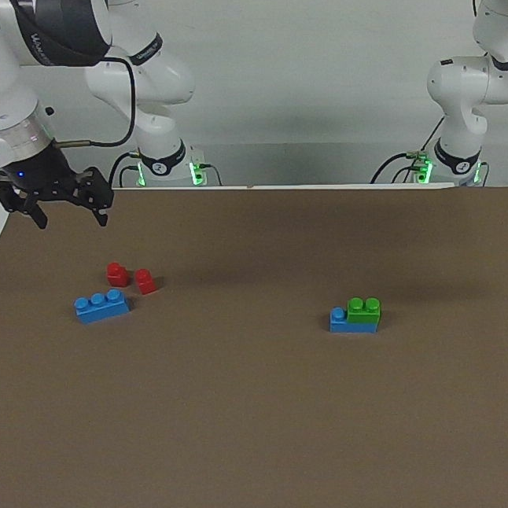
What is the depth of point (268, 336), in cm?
99.3
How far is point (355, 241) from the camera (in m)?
1.143
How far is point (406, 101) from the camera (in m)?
1.770
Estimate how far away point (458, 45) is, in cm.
160.6
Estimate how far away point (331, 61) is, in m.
1.632
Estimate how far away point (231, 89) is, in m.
1.699
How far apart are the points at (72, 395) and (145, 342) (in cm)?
16.1
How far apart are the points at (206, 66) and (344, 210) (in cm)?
81.9
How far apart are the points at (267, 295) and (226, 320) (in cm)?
10.6
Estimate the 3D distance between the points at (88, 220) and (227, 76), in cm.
78.6
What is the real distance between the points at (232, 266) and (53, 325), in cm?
38.6
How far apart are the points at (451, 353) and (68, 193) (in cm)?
74.3
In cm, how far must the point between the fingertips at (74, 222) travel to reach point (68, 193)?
8.5
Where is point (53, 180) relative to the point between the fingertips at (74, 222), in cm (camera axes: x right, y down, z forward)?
3.1, -4.1, -11.6
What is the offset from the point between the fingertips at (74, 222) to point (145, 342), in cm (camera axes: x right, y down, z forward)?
2.9, 21.4, 23.3
